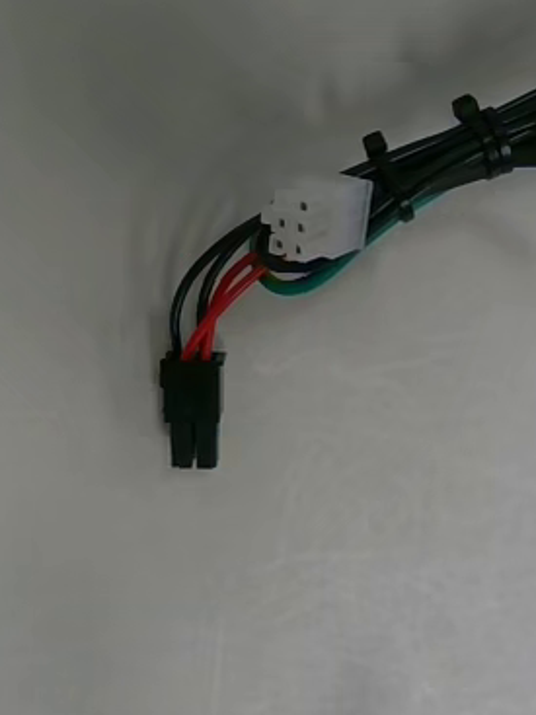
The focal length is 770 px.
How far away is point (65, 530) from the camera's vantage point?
0.605 feet

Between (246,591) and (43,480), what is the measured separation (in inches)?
2.22

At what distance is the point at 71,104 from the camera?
167 millimetres

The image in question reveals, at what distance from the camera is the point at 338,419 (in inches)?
7.35

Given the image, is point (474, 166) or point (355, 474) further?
point (355, 474)

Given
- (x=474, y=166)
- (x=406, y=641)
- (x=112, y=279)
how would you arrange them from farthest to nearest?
(x=406, y=641), (x=112, y=279), (x=474, y=166)

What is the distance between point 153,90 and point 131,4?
0.019 metres

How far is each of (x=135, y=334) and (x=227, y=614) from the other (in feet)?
0.240

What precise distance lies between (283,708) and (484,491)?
0.245 feet

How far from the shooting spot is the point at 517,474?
0.193 m

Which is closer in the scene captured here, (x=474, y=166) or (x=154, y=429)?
(x=474, y=166)

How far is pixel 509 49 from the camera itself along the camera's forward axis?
17.4 centimetres

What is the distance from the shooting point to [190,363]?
0.562 feet

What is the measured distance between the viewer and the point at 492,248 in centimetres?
18.2

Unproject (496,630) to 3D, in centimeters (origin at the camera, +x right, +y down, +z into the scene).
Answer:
(5.8, 7.0, 20.0)

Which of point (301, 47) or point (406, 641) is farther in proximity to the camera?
point (406, 641)

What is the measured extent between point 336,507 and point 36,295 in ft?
0.288

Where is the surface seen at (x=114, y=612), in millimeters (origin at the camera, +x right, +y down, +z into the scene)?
(-37, 62, 189)

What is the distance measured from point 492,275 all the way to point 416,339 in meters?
0.024

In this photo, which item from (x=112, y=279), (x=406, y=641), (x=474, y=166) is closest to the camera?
(x=474, y=166)

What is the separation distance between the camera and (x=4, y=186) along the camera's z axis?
16.9cm

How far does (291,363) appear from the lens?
183 millimetres

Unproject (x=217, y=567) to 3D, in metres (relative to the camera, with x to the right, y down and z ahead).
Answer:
(-0.012, 0.051, 0.190)
